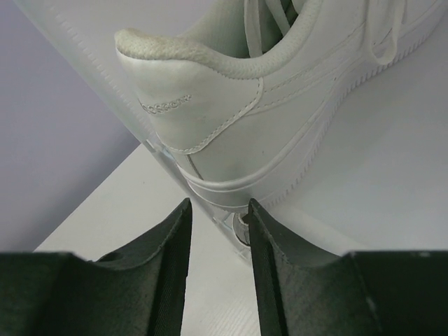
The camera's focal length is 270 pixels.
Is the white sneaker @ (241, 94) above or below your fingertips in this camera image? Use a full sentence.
In the camera image, the white sneaker @ (241, 94) is above the fingertips.
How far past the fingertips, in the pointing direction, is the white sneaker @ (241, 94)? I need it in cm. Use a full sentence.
The gripper's remaining advance to be level with the white sneaker @ (241, 94) is 1.1cm.
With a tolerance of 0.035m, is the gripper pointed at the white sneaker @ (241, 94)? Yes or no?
No.
